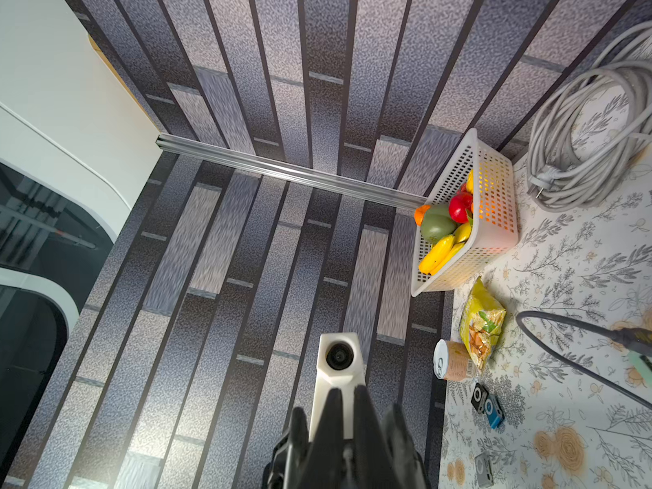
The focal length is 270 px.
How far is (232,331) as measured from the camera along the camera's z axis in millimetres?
744

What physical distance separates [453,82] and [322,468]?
0.590 m

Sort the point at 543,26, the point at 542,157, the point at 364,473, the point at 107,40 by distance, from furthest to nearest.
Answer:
the point at 107,40 → the point at 542,157 → the point at 543,26 → the point at 364,473

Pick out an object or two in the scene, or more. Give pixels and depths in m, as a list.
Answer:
- black player (479,396): 0.495 m

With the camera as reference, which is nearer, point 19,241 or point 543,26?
point 543,26

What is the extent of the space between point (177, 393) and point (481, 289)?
0.746 meters

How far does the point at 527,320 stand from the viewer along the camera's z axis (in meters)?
0.422

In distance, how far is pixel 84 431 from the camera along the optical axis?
0.676m

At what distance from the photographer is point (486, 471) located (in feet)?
1.450

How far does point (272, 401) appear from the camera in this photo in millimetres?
694

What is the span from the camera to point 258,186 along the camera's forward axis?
881 mm

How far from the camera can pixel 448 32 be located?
1.393ft

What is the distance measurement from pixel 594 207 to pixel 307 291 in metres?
0.622

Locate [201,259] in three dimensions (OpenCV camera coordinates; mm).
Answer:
(-350, 40, 801)

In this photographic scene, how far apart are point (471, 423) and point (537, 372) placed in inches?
8.25

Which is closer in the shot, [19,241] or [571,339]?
[571,339]

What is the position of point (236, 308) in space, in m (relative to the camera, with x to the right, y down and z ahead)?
(-0.240, 0.162, 0.762)

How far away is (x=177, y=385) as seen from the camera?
2.310ft
